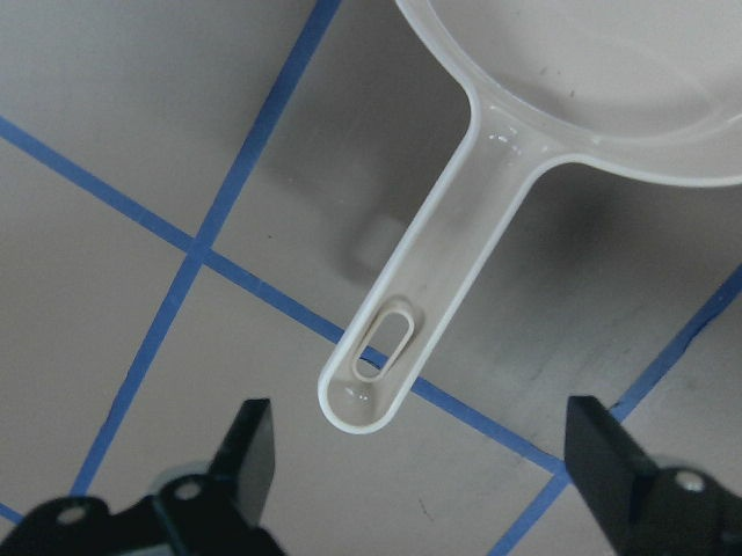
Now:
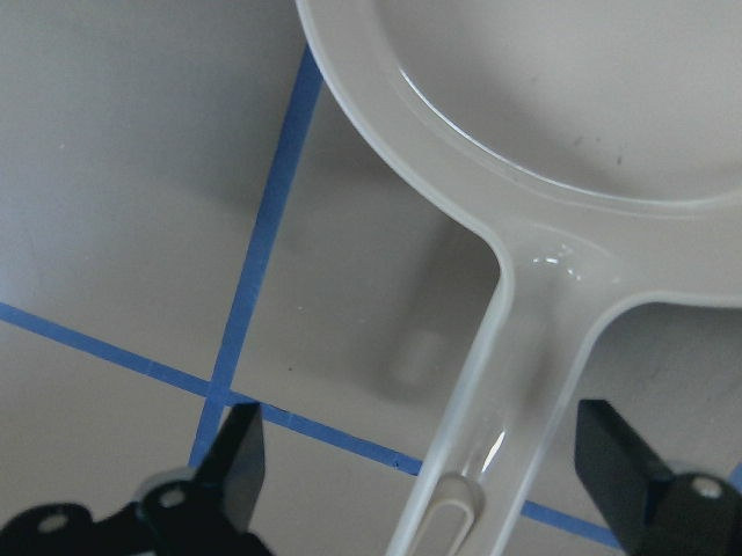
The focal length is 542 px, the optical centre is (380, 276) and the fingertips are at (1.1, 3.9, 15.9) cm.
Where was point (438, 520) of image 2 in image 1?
[386, 327]
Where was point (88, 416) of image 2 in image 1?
[73, 257]
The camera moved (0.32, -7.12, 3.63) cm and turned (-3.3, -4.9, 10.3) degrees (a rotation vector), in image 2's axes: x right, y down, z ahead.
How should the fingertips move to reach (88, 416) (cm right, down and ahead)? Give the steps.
Match in image 1: (73, 257)
Lens distortion: small
Corrected for the turn = (73, 257) rotated by (3.3, 4.9, -10.3) degrees = (130, 276)
Parallax in y = 276 - 416 = -140 px
Pixels from centre = 276 - 276 = 0 px
Depth = (focal length * move down - pixels from centre * move ahead) / parallax = (542 * (-7.12) - 0 * 3.63) / (-140) = (-3859.04 - 0) / (-140) = -3859.04 / (-140) = 27.6 cm
Right of the camera = (x - centre x) * depth / focal length = (88 - 380) * 27.6 / 542 = -14.9 cm
Down from the camera = (y - centre y) * depth / focal length = (416 - 276) * 27.6 / 542 = 7.1 cm
From the fingertips = (right, down, depth) - fingertips = (-14.9, 7.1, 27.6) - (1.1, 3.9, 15.9) = (-16.0, 3.2, 11.7) cm
Between the fingers? no
